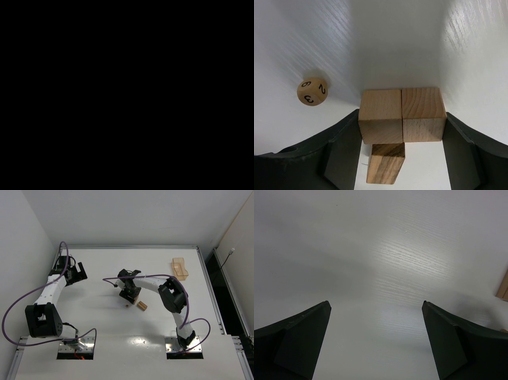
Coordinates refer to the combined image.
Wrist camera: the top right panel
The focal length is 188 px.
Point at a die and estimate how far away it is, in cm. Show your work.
Position in the image: (312, 91)
Endpoints: (312, 77), (312, 105)
Size in the image = 105 − 77 = 28 px
Real size ≈ 2.0 cm
Distance = focal length × real size / size in the image = 188 × 2.0 / 28 = 13.4 cm
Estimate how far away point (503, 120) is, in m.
0.18
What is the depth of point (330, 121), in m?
0.17
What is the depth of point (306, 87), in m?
0.13
